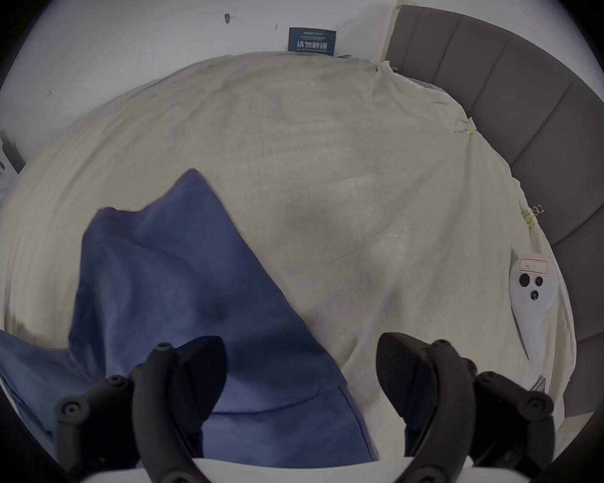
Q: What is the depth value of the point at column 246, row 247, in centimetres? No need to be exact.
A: 13 centimetres
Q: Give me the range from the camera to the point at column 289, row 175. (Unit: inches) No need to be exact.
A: 7 inches
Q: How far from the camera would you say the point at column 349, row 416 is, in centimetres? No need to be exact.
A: 9 centimetres
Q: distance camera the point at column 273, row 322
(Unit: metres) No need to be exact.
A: 0.11 metres
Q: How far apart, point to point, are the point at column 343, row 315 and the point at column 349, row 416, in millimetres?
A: 66 millimetres
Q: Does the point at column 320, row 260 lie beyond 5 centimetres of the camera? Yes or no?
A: yes
